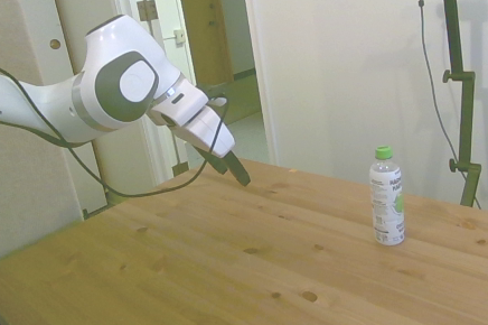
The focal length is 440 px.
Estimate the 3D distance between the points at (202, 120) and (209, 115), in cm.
1.4
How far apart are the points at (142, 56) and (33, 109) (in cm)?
16.4
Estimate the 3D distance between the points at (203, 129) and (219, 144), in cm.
3.5
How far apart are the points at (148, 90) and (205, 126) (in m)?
0.101
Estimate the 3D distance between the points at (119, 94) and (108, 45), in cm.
8.5
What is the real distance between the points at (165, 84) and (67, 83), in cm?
13.5
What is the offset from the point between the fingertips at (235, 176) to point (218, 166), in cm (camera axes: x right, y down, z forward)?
-3.5, -1.6, 2.3
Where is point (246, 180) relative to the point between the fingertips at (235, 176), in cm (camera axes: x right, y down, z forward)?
2.5, 0.1, -4.1
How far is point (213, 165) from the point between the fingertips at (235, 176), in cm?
5.1
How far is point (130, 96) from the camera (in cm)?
59.9
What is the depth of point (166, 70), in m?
0.689
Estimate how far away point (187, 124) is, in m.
0.670
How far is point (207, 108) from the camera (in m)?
0.683
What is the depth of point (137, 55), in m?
0.629
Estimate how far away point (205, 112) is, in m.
0.678
